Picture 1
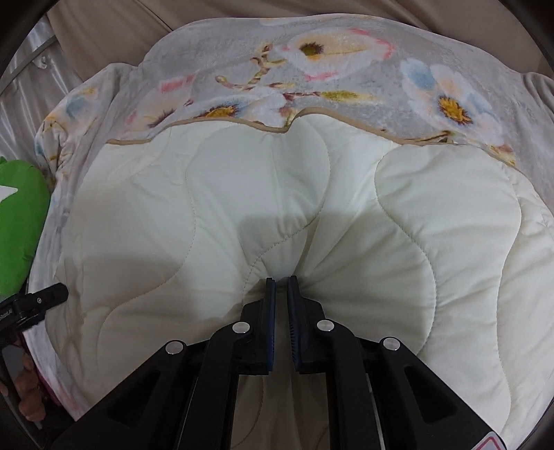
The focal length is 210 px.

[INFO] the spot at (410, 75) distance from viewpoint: 187 millimeters
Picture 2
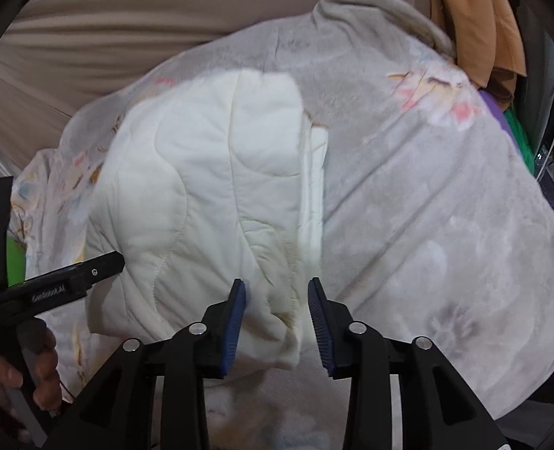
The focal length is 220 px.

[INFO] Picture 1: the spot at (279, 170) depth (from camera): 145 millimeters
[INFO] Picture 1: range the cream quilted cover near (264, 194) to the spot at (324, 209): 42 millimeters
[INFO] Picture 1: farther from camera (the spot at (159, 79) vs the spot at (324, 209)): The spot at (159, 79)
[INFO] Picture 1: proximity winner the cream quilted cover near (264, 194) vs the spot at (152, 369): The spot at (152, 369)
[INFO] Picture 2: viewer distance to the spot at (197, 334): 71 millimeters
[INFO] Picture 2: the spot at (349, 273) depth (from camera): 201 millimeters
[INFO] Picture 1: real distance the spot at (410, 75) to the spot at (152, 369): 366 millimeters
